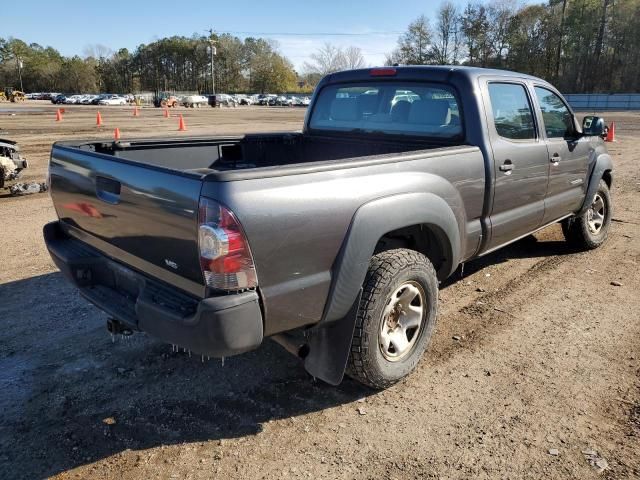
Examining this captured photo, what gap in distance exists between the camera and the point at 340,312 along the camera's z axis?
8.93 ft

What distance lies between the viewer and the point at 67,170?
3176 millimetres

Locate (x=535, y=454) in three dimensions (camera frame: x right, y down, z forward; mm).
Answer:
(1106, 1101, 2607)

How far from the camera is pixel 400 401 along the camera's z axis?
308 cm

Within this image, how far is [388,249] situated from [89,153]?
192 cm

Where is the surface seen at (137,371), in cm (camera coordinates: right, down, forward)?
(-120, 87, 335)

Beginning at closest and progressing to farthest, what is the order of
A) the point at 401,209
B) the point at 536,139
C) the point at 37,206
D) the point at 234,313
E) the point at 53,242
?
the point at 234,313
the point at 401,209
the point at 53,242
the point at 536,139
the point at 37,206

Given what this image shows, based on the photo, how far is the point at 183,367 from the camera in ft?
11.2

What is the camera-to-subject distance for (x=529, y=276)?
5066 mm

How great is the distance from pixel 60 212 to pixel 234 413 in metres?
1.79

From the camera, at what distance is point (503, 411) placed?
9.70 ft

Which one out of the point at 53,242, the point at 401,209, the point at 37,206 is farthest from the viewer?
the point at 37,206

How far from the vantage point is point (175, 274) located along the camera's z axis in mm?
2500

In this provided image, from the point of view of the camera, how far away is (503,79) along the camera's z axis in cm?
409

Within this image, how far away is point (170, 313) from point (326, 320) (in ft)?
2.62

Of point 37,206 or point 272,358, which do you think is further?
point 37,206

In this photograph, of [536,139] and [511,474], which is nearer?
[511,474]

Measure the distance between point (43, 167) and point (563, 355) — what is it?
1180 cm

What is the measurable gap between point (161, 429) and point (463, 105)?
9.78 ft

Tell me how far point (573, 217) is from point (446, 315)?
2.28 metres

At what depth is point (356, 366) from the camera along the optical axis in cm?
294

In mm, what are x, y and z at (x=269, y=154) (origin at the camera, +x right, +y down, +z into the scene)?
(-482, -815, 4844)

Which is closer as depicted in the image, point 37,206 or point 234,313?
point 234,313
